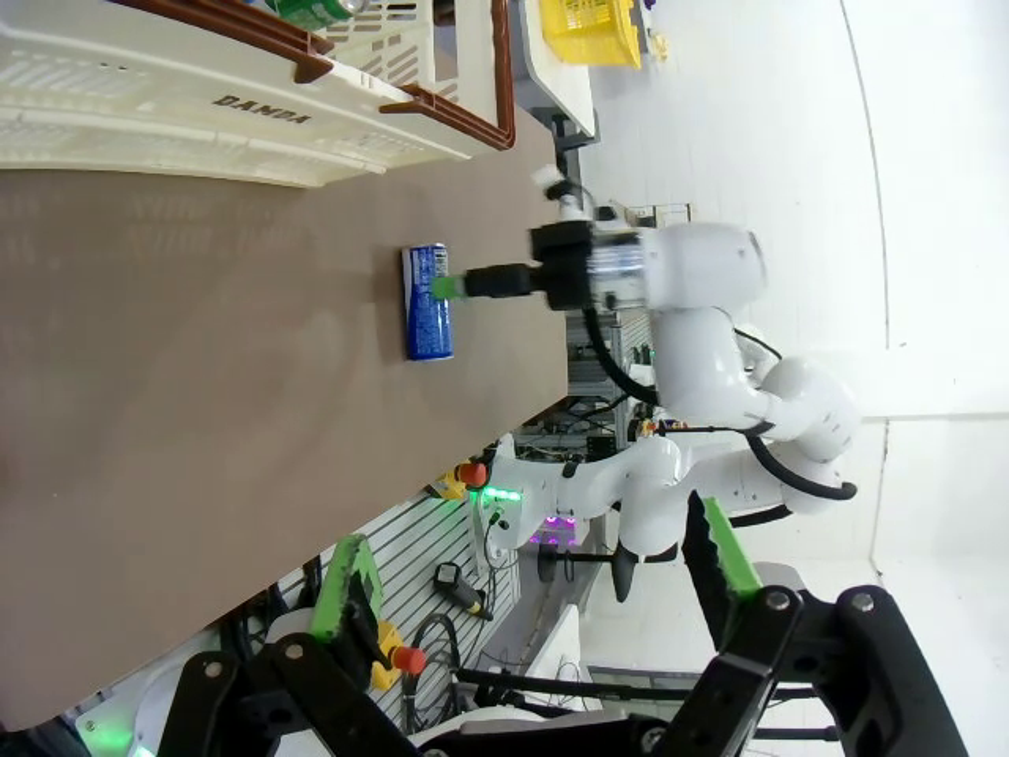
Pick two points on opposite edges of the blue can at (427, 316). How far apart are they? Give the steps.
True size ~ 13.3 cm
Edges: (424, 246), (430, 360)
Apparent size = sqrt((430 - 424)**2 + (360 - 246)**2) = 114 px
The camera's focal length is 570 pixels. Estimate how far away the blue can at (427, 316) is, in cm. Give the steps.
Distance from the camera = focal length * true size / apparent size = 570 * 13.3 / 114 = 66.5 cm
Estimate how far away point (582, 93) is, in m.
1.702
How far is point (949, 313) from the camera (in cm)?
343.4
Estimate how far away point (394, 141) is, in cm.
38.0
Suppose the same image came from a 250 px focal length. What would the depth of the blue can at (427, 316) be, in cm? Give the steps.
Distance from the camera = focal length * true size / apparent size = 250 * 13.3 / 114 = 29.2 cm
